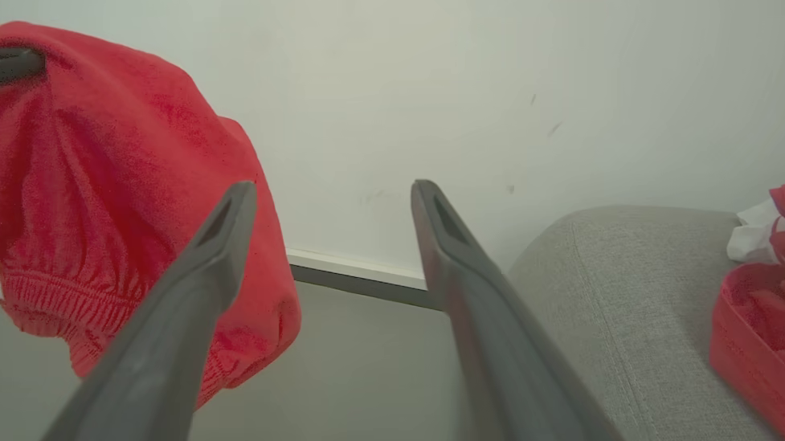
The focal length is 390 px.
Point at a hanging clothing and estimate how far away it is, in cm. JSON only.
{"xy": [99, 185], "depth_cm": 18.2}
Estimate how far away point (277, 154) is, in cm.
59.2
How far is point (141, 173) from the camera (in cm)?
17.9
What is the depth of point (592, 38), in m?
0.417
